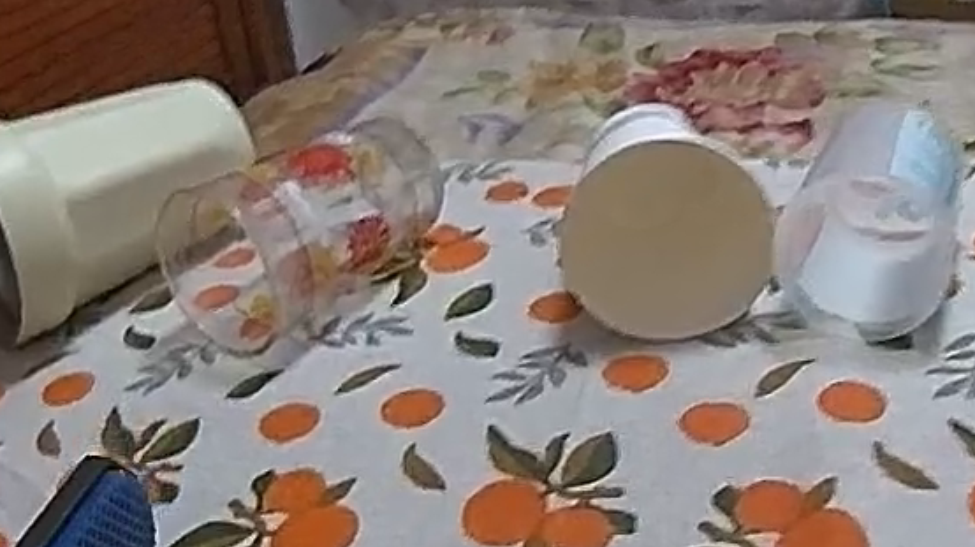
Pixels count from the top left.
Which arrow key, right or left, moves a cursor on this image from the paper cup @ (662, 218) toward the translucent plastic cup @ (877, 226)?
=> right
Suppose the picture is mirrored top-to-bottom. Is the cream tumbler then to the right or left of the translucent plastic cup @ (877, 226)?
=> left
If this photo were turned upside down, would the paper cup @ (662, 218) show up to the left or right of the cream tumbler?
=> left
